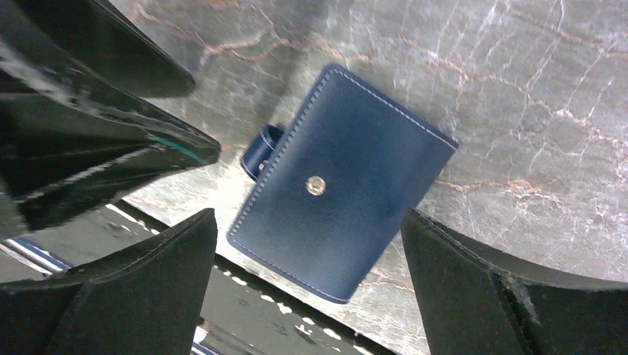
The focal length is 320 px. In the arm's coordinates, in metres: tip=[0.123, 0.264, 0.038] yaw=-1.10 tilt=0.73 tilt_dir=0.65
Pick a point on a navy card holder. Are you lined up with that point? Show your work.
Navy card holder: at (345, 170)
Where the gripper would land if lowered vertically: (312, 209)
Error right in the image ≈ 0.017 m
Error up in the image ≈ 0.020 m
Image right, in the arm's axes = (cos(yaw), sin(yaw)) = (cos(-1.10), sin(-1.10)) = (0.454, -0.891)
Image up, in the arm's axes = (-sin(yaw), cos(yaw)) = (0.891, 0.454)
Move = error right × image right + error up × image up = 0.017 × (0.454, -0.891) + 0.020 × (0.891, 0.454) = (0.026, -0.006) m
Goal = tip + move = (0.123, 0.264) + (0.026, -0.006) = (0.149, 0.258) m
Length of the move = √(0.026² + (-0.006)²) = 0.027 m
Lined up (within 0.02 m)? 0.027 ≥ 0.02, so no
